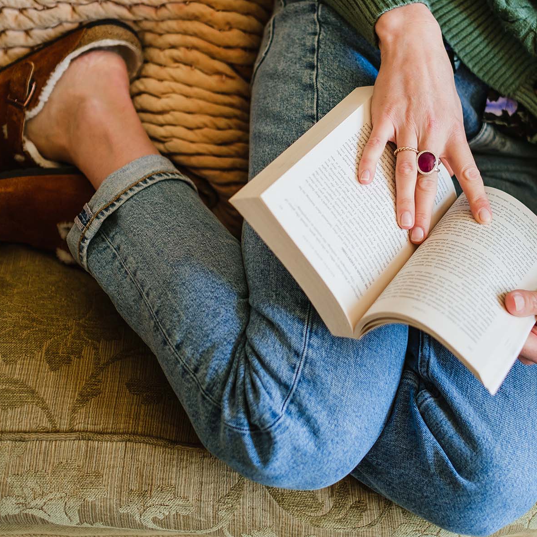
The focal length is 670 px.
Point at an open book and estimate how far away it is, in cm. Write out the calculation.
Location: (382, 253)
Edge pixels: (260, 174), (534, 318)
Apparent span = √((534 − 260)² + (318 − 174)²) = 310 px
Physical span ≈ 20.7 cm
Distance = focal length × physical span / apparent span = 670 × 20.7 / 310 = 44.7 cm
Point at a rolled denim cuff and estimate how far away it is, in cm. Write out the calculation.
Location: (117, 197)
Edge pixels: (66, 243), (165, 158)
Apparent span = √((165 − 66)² + (243 − 158)²) = 130 px
Physical span ≈ 10.5 cm
Distance = focal length × physical span / apparent span = 670 × 10.5 / 130 = 54.1 cm
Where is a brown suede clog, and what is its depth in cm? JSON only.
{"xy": [23, 100], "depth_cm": 60.0}
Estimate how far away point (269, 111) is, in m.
0.56
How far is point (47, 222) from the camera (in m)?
0.59
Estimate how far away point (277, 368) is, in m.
0.48
